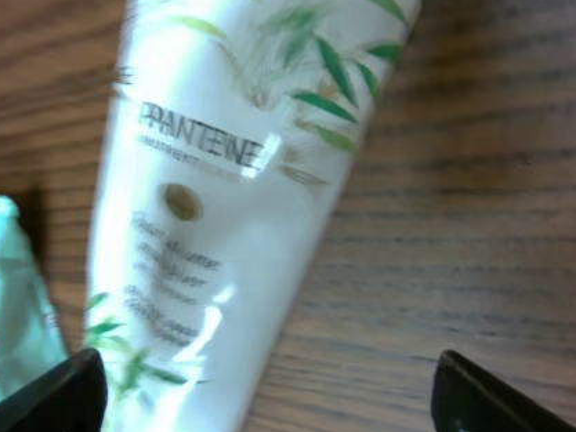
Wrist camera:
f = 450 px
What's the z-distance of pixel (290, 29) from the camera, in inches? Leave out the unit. 3.9
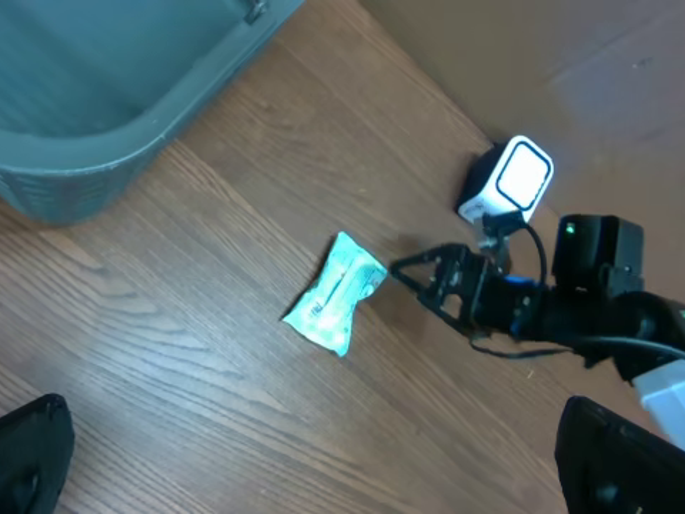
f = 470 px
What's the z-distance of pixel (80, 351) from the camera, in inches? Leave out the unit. 16.5
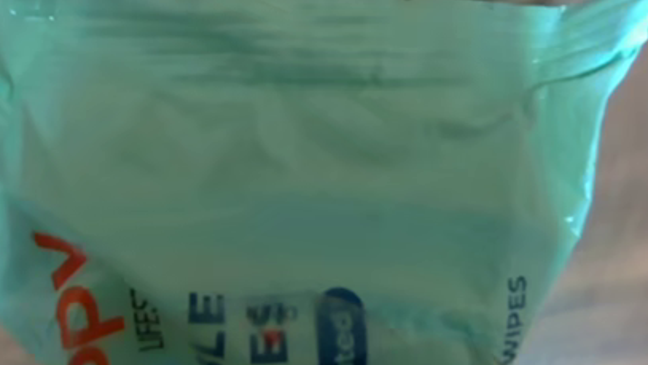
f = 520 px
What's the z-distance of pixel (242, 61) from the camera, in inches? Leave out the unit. 3.3
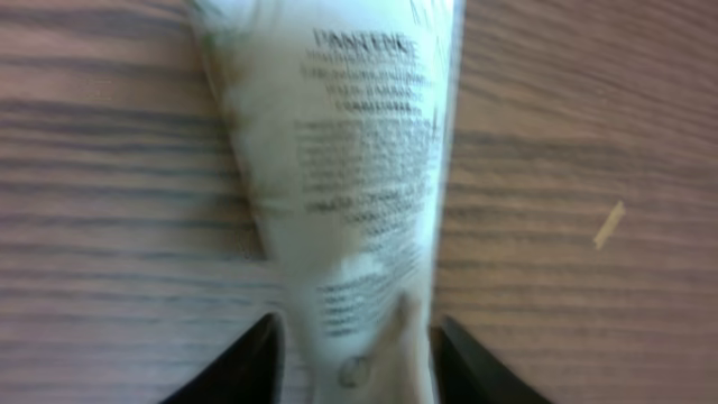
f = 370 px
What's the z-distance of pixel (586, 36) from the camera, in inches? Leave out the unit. 4.7
